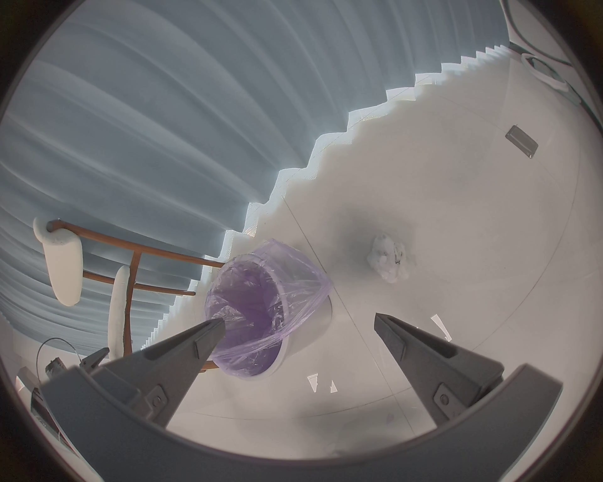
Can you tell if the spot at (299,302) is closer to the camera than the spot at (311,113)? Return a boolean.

True

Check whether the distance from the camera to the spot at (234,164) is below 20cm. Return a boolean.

False

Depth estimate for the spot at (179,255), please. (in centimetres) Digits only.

54.7

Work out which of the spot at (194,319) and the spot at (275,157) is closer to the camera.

spot at (275,157)

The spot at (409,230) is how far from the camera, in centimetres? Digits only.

36.8

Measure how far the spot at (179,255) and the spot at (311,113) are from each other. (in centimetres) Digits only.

73.2

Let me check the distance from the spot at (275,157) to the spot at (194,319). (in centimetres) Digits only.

94.6

